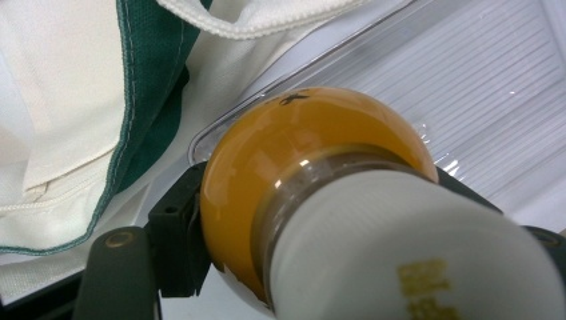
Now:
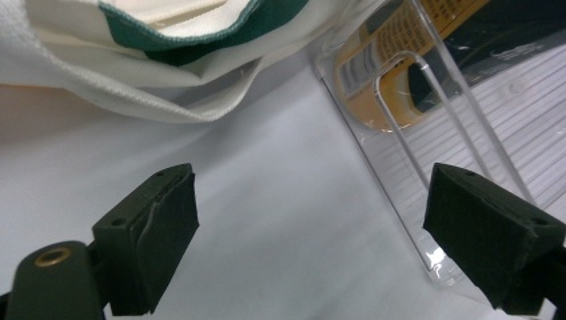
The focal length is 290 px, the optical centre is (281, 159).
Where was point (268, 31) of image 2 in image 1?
[143, 173]
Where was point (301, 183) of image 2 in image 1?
hidden
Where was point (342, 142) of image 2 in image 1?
hidden
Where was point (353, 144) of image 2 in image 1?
hidden
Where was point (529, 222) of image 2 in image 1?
on the gripper
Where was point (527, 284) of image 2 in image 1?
on the gripper
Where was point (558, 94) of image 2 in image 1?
[471, 133]
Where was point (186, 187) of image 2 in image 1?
on the gripper
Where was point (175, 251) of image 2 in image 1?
on the gripper
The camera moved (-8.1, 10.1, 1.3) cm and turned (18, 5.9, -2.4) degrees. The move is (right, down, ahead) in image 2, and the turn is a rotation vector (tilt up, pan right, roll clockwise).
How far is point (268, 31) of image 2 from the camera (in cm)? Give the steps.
In image 1: (143, 173)
Lens distortion: small
Corrected for the turn = (143, 173) rotated by (-18, -5.9, 2.4) degrees = (91, 265)
Parallax in y = 265 - 31 = 234 px
Pixels from centre = 265 - 159 = 106 px
Depth = (focal length · move down - pixels from centre · move ahead) / parallax = (290 · 10.1 - 106 · 1.3) / 234 = (2929 - 137.8) / 234 = 2791.2 / 234 = 11.9 cm
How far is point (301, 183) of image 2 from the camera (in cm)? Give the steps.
In image 1: hidden, so can't triangulate
Depth ≈ 15.4 cm
